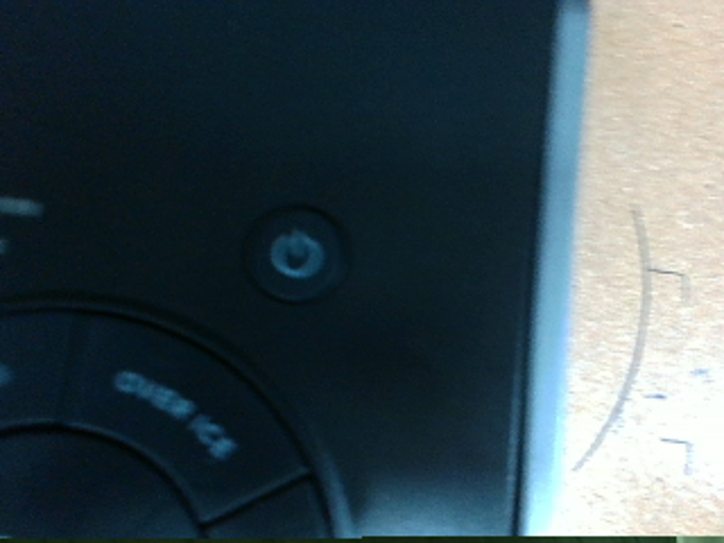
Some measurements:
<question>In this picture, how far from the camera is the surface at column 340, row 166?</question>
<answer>Roughly 8.8 centimeters from the viewpoint.</answer>
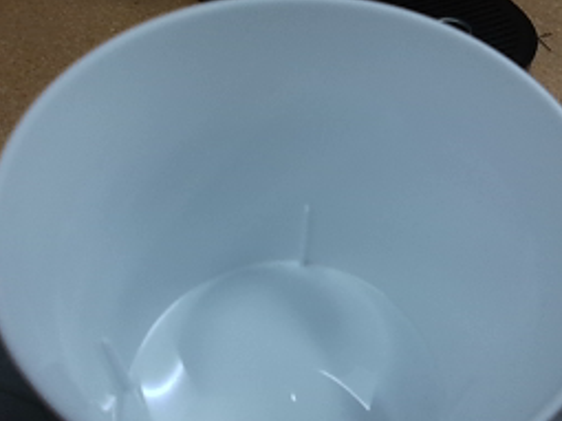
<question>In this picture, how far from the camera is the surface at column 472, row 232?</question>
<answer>Roughly 11.0 centimeters from the viewpoint.</answer>
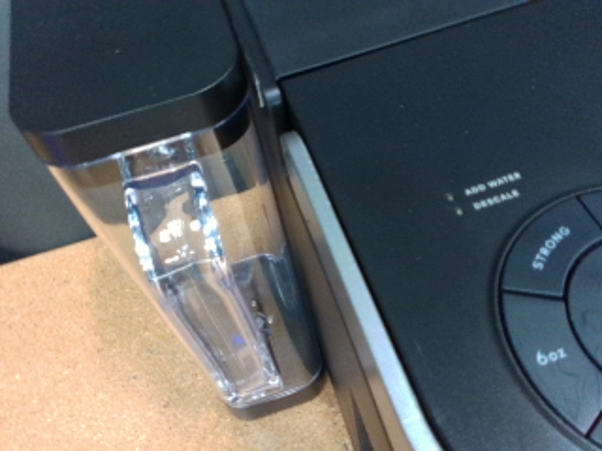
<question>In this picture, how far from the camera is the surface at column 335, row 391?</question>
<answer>Roughly 39.4 centimeters from the viewpoint.</answer>
